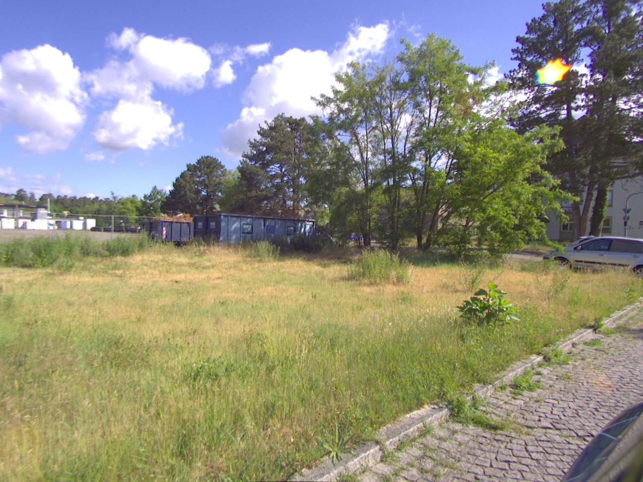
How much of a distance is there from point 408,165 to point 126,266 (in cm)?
1174

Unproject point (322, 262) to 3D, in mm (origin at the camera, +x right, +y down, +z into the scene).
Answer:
(26, 788, 15380)

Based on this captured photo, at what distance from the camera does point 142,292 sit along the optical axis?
781 cm

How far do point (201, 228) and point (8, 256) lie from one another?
8995 millimetres

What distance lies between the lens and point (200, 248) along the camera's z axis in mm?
15910

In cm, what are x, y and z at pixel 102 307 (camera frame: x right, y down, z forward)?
(-391, 114, 686)

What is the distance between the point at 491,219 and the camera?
1570cm

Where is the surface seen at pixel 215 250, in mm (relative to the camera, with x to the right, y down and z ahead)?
(-4351, 357, 16084)

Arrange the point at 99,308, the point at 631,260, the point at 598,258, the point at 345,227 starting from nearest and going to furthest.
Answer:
the point at 99,308, the point at 598,258, the point at 631,260, the point at 345,227

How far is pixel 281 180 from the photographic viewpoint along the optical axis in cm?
6258

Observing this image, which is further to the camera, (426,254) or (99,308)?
(426,254)

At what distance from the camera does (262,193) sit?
54280 millimetres

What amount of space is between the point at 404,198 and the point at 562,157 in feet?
55.1

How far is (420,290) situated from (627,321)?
3.78 metres

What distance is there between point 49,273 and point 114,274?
1.62m

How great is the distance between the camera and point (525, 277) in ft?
43.3

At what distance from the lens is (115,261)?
12981mm

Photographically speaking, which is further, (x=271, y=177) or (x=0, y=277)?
(x=271, y=177)

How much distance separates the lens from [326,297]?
8.24 meters

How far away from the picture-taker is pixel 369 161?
966 inches

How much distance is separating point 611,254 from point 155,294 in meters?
15.8

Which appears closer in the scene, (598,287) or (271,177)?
(598,287)

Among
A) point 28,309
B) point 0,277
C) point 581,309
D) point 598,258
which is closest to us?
point 28,309
